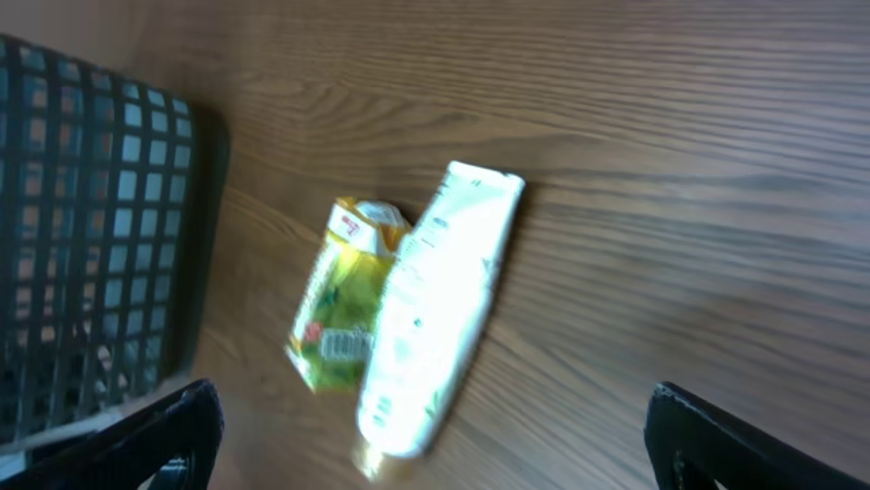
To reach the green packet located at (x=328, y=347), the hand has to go left.
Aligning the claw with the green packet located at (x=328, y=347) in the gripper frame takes 2.8 in left and 4.7 in down.
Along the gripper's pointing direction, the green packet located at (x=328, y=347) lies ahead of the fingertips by 6.8 in.
